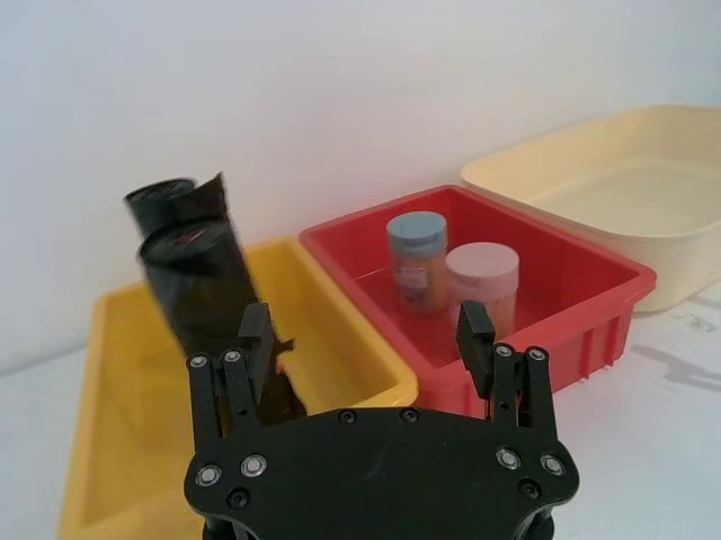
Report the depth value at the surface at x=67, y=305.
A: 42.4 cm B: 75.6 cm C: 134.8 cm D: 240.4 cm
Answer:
A
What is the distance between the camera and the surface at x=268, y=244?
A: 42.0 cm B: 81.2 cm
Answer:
A
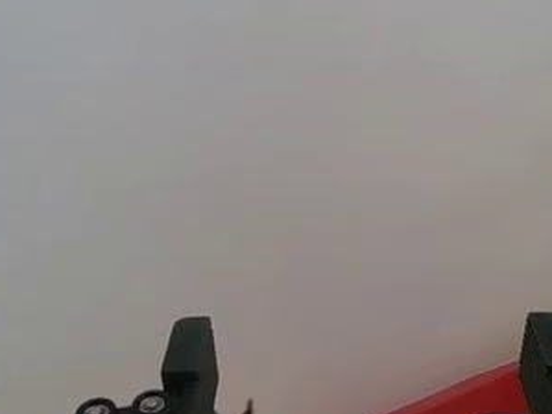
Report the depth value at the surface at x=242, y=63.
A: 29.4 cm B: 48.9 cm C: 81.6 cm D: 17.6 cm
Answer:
B
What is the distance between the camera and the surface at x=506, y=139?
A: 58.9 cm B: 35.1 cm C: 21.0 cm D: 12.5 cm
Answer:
A
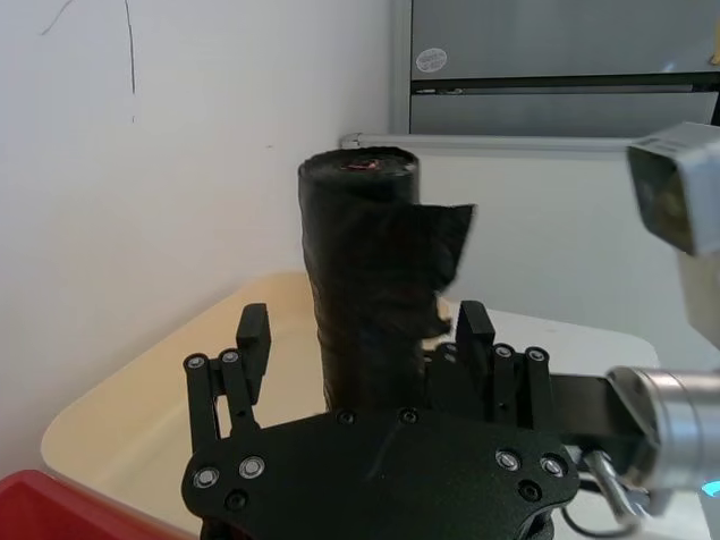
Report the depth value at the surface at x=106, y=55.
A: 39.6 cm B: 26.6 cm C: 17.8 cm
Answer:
A
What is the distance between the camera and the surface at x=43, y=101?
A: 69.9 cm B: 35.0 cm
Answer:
B
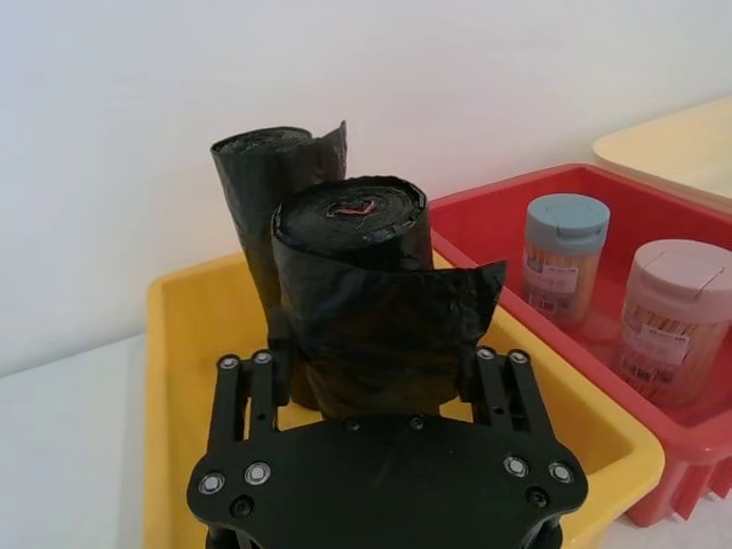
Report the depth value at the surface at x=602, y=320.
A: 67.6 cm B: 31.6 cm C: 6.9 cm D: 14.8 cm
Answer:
B
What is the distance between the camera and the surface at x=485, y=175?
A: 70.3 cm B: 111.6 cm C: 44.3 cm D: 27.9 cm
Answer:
C
